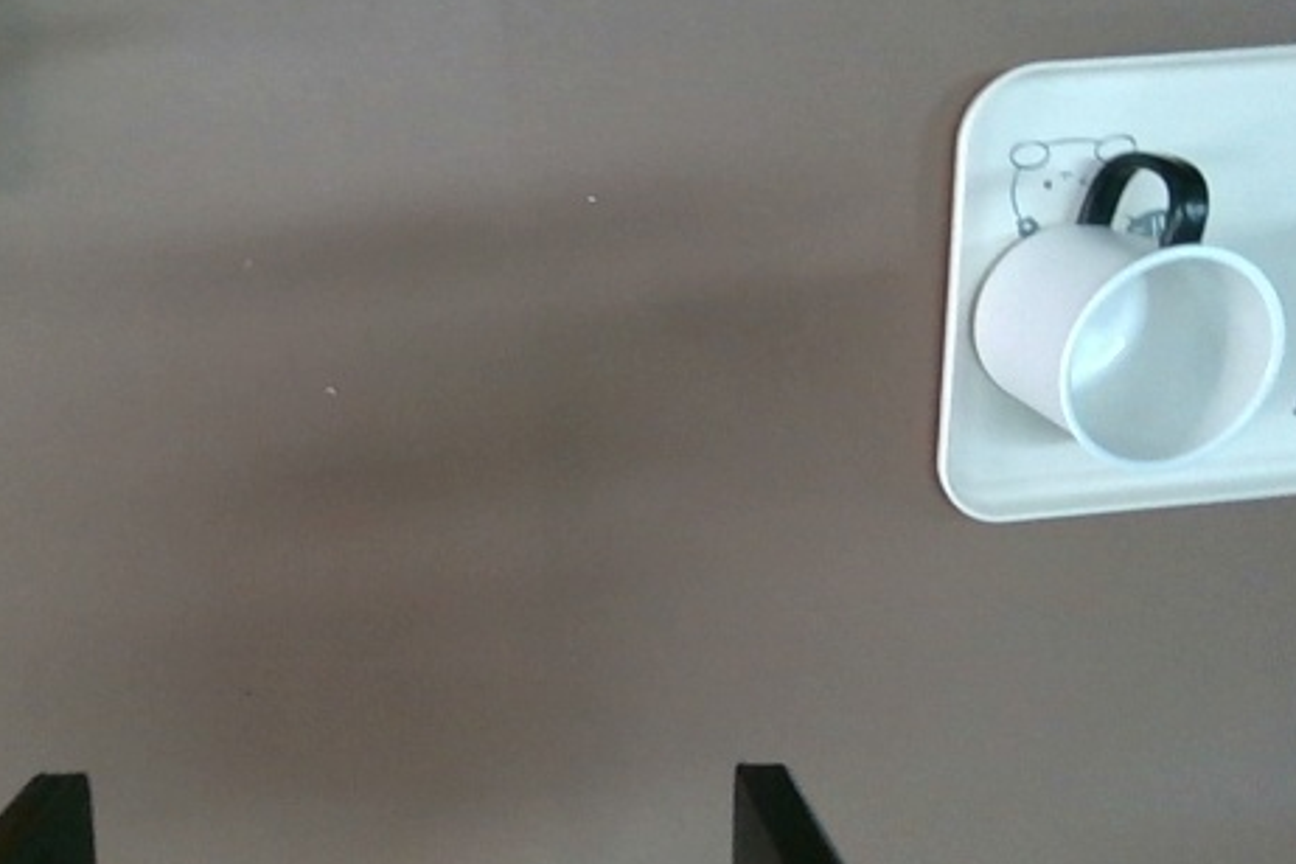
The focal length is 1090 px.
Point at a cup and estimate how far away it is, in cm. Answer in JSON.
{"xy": [1143, 343], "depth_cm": 51.9}
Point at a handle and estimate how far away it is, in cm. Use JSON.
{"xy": [1188, 194], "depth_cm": 43.1}
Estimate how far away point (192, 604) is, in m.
0.522
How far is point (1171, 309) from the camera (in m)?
0.500
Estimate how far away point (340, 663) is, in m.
0.538
